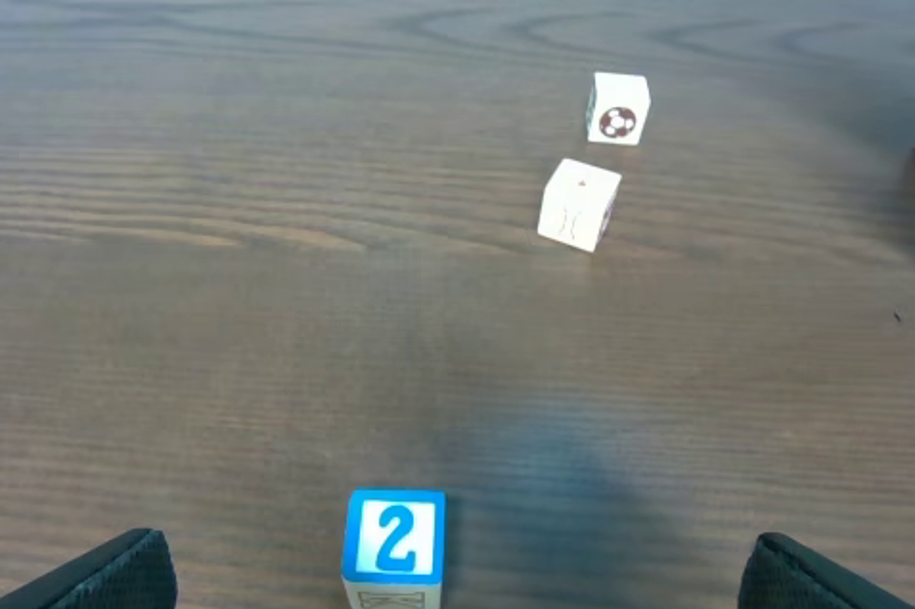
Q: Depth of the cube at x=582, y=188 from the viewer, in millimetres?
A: 297 millimetres
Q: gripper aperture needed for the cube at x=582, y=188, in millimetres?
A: 32 millimetres
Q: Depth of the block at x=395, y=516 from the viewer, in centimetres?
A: 19.0 centimetres
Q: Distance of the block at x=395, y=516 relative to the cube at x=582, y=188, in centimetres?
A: 18.4 centimetres
